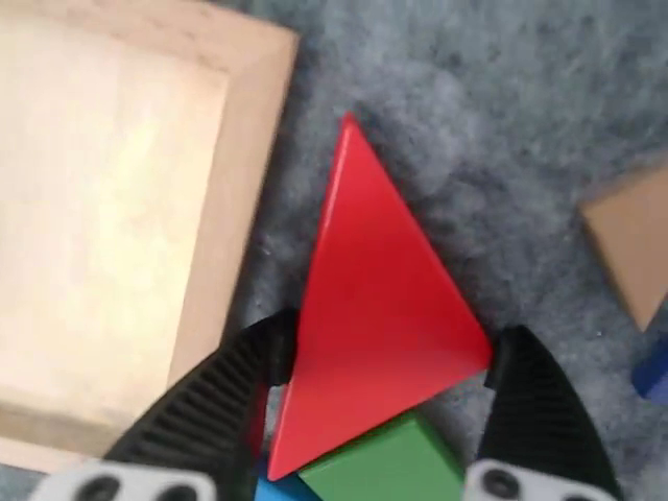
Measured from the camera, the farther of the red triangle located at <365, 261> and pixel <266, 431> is pixel <266, 431>.
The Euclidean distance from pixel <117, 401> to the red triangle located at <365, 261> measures 8 centimetres.
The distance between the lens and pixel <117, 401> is 13 centimetres.
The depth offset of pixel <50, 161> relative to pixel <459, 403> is -3 centimetres.
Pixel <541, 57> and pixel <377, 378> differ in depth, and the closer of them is pixel <541, 57>.
